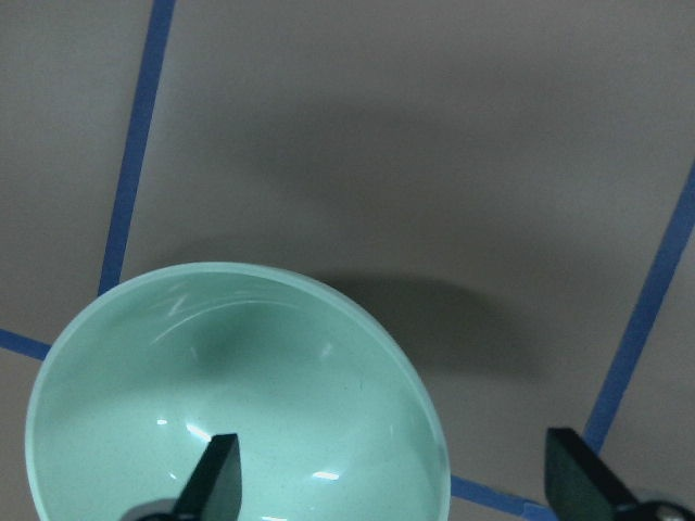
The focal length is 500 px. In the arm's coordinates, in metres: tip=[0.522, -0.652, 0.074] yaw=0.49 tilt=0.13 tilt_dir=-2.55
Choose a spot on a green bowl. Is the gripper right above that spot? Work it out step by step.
Green bowl: pixel (193, 352)
Spot straight below the gripper: (398, 371)
Gap right in the image ≈ -0.090 m
Gap up in the image ≈ 0.010 m
Image right, in the arm's axes = (cos(yaw), sin(yaw)) = (cos(0.49), sin(0.49)) = (0.882, 0.471)
Image up, in the arm's axes = (-sin(yaw), cos(yaw)) = (-0.471, 0.882)
Move = gap right × image right + gap up × image up = -0.090 × (0.882, 0.471) + 0.010 × (-0.471, 0.882) = (-0.084, -0.034) m
Goal = tip + move = (0.522, -0.652) + (-0.084, -0.034) = (0.438, -0.686) m
Length of the move = √((-0.084)² + (-0.034)²) = 0.091 m
Lined up (within 0.02 m)? 0.091 ≥ 0.02, so no
